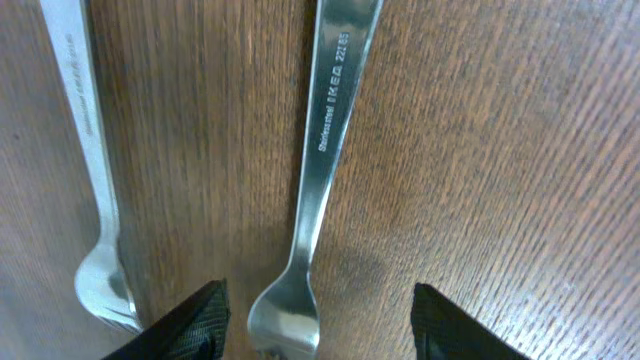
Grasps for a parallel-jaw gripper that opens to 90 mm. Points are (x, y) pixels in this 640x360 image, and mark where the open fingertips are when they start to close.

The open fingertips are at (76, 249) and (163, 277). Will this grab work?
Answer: Yes

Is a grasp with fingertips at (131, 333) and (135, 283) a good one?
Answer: No

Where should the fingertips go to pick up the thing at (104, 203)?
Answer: [[54, 253], [187, 281]]

